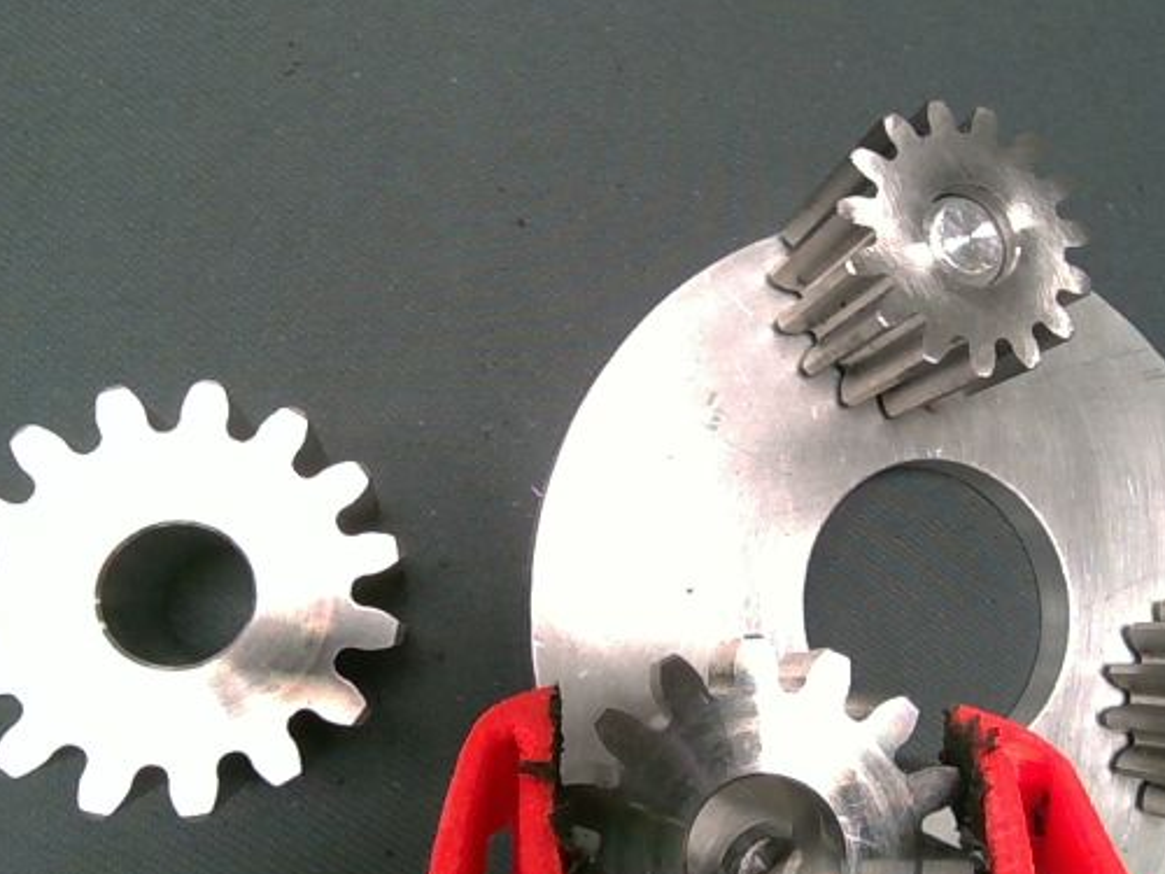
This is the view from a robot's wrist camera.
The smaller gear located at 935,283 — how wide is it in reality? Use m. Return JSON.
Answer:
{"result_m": 0.045}
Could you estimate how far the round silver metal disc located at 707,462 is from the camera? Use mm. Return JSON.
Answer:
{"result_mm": 146}
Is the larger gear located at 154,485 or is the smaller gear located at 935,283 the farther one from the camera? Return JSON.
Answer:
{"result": "smaller gear"}
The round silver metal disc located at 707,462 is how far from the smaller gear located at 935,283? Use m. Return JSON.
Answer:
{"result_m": 0.044}
